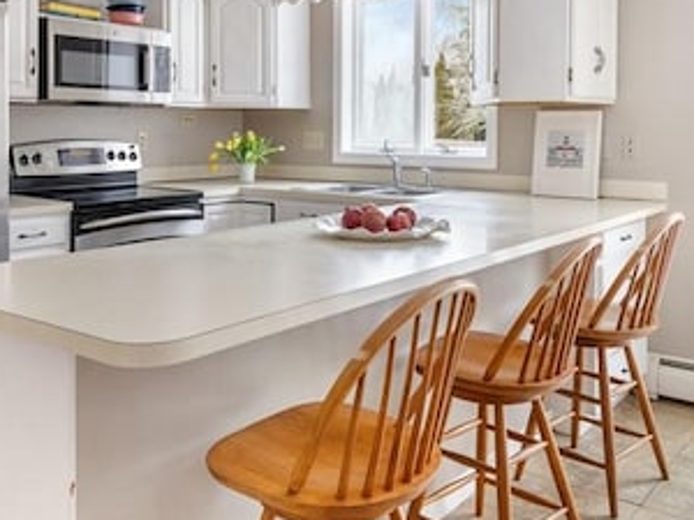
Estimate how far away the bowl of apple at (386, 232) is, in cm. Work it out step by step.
Endpoints: (315, 223), (449, 223)
Physical span ≈ 38.8 cm
Span in the image = 449 - 315 = 134 px
Focal length ≈ 780 px
Depth = focal length * physical span / span in the image = 780 * 38.8 / 134 = 225.9 cm
